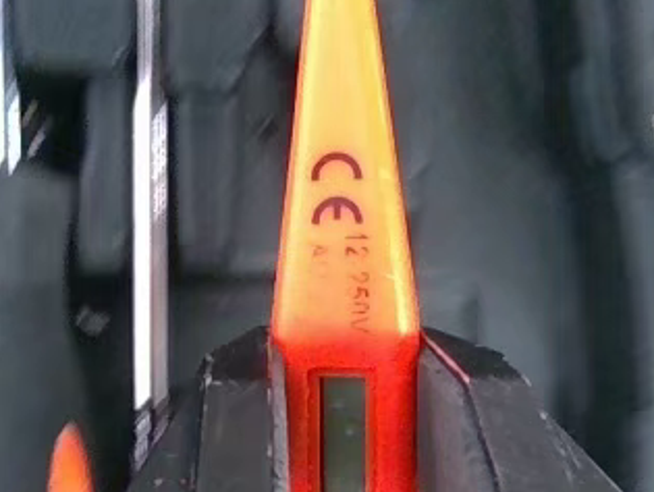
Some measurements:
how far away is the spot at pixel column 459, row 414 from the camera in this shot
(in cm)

7.9 centimeters.

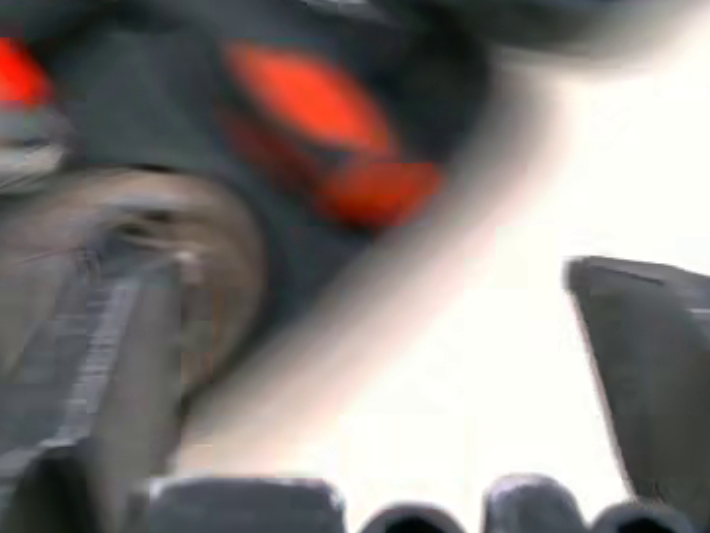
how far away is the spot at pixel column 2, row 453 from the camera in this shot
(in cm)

6.3 centimeters.

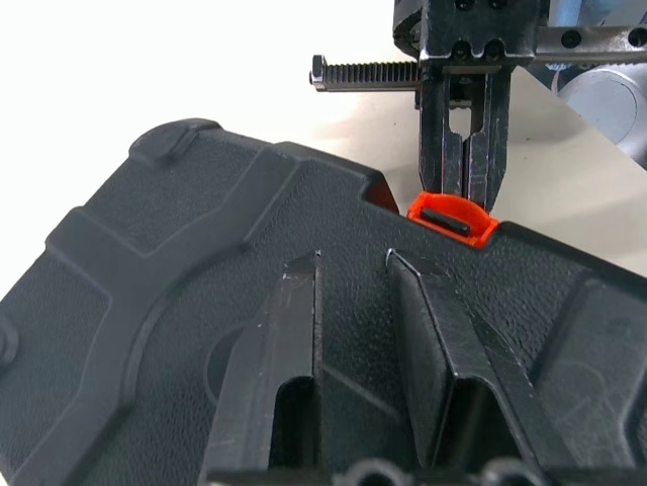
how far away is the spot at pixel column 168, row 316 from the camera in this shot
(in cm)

11.6 centimeters.

